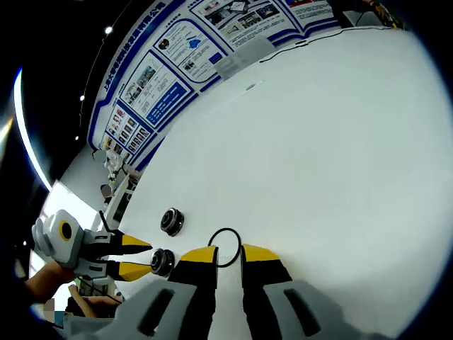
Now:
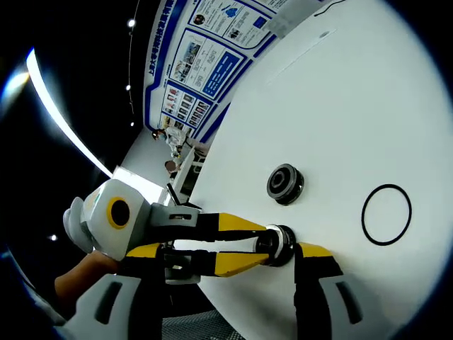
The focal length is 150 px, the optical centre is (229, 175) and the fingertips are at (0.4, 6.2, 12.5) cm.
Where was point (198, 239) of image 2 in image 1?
[116, 253]
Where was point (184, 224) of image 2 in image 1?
[103, 242]
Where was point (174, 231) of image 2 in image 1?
[97, 247]
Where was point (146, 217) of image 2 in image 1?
[81, 238]
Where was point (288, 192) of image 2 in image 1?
[170, 227]
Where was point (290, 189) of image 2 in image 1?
[171, 225]
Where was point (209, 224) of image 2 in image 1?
[117, 241]
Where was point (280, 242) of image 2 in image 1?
[162, 261]
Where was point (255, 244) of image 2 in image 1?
[152, 260]
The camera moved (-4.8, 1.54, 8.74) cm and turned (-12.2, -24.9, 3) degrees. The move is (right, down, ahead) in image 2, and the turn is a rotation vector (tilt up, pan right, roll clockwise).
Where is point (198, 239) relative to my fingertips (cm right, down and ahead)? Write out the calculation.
Same point in image 1: (116, 253)
Lens distortion: too large to triangulate
Depth ~ 14.3 cm
Right of the camera ~ -3.2 cm
Down from the camera ~ 6.6 cm
Offset = (right, down, depth) - fingertips = (-3.2, 6.6, 14.3) - (0.4, 6.2, 12.5) = (-3.6, 0.4, 1.8) cm
Between the fingers? no
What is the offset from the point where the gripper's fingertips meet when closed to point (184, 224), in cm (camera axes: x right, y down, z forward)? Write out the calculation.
Same point in image 1: (103, 242)
Lens distortion: too large to triangulate
Depth ~ 13.9 cm
Right of the camera ~ -4.5 cm
Down from the camera ~ 4.9 cm
Offset = (right, down, depth) - fingertips = (-4.5, 4.9, 13.9) - (0.4, 6.2, 12.5) = (-4.9, -1.3, 1.4) cm
Between the fingers? maybe
